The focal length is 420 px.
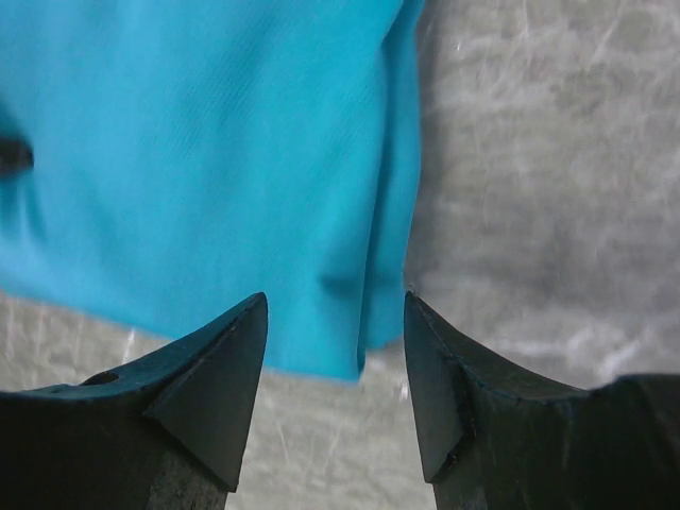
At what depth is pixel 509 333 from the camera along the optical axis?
0.175 m

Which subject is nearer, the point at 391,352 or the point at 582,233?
the point at 582,233

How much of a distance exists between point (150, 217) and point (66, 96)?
2.61 inches

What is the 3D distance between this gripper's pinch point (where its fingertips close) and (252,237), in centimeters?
5.1

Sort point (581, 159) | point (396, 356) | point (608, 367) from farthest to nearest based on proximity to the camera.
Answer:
point (396, 356) → point (608, 367) → point (581, 159)

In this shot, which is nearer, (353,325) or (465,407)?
(465,407)

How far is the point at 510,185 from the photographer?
155 mm

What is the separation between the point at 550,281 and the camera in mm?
162

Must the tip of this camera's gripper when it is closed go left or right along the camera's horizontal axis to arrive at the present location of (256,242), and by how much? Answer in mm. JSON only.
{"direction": "left", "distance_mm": 33}

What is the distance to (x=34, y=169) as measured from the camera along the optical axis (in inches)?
8.12

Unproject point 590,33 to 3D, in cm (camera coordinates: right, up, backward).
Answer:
(7.7, 6.9, -13.1)

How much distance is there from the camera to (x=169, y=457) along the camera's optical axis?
0.070 metres

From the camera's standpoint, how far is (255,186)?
0.555 ft

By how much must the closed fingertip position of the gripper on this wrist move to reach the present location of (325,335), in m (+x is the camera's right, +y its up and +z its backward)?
(-0.004, -0.015, -0.023)

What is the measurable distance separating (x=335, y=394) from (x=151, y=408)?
167 millimetres

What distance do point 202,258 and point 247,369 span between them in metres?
0.082

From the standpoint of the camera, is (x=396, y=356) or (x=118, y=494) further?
(x=396, y=356)

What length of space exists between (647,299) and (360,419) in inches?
5.64

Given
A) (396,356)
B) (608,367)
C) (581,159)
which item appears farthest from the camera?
(396,356)

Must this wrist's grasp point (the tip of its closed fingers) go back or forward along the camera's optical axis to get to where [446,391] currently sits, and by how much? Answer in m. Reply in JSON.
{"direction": "back", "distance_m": 0.068}

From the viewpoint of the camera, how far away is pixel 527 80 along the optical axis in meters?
0.141

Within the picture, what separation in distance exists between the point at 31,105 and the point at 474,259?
0.709 feet

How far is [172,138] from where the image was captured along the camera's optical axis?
0.173 m

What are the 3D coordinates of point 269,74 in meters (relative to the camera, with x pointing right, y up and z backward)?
(-0.029, 0.065, -0.153)

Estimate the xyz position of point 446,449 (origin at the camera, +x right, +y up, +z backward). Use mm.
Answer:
(19, -39, -82)

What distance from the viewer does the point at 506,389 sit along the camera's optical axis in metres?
0.067

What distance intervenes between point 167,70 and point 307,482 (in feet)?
0.777
